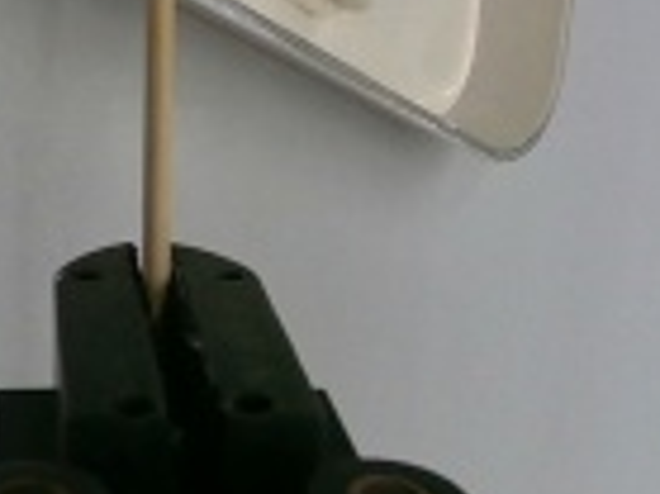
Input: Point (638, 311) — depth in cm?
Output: 34.8 centimeters
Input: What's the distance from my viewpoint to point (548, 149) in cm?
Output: 28.5 centimeters
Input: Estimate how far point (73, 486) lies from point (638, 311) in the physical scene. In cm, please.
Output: 30.0 centimeters
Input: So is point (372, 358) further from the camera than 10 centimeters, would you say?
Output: Yep
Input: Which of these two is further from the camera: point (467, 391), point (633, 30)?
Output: Point (633, 30)
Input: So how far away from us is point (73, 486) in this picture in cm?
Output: 6.8 centimeters
